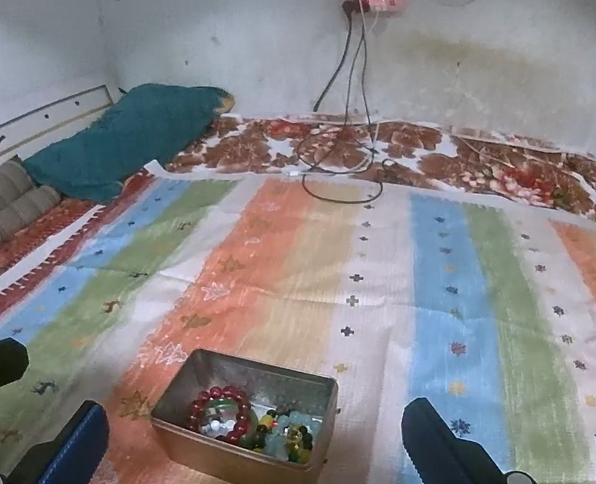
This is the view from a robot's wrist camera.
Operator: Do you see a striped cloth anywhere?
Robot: yes
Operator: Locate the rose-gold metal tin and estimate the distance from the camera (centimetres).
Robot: column 195, row 459, 27.1cm
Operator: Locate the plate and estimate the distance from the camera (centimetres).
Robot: I'd need a view that shows the plate, and this one doesn't.
